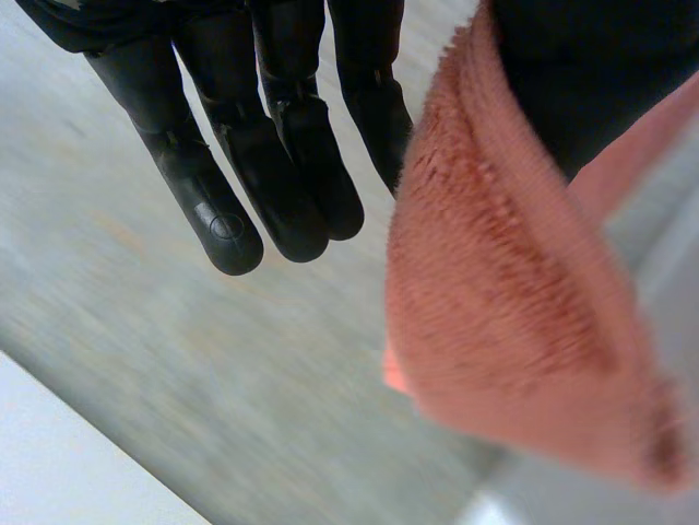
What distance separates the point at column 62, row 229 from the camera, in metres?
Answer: The camera is 0.581 metres from the point at column 62, row 229.
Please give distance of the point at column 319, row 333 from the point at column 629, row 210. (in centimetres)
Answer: I'd say 44.5 centimetres.
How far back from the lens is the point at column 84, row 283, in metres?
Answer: 0.577 metres or so.
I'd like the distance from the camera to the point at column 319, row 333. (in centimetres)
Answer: Depth: 56.9 centimetres.
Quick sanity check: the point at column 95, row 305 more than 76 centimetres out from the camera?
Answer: Nope.
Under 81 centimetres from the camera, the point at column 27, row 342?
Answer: Yep.
